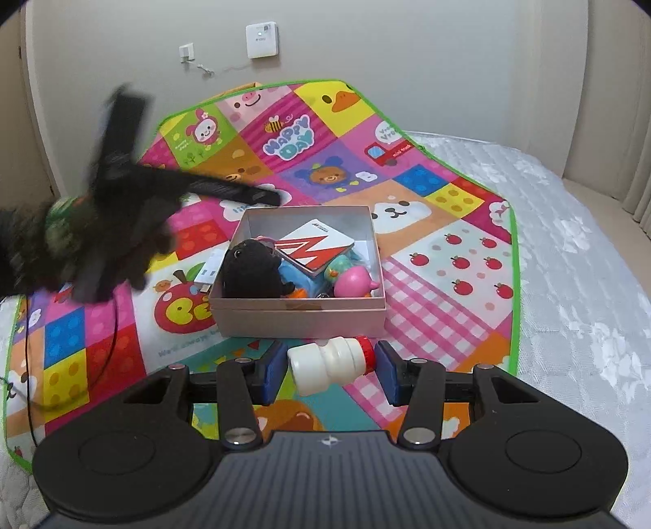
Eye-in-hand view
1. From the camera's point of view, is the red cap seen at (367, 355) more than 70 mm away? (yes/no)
Yes.
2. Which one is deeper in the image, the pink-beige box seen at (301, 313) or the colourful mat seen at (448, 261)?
The colourful mat.
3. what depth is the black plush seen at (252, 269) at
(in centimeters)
33.6 cm.
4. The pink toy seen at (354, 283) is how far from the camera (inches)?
14.0 in.
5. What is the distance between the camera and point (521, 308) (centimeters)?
36.9 cm.
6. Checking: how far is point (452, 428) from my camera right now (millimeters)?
252 mm.
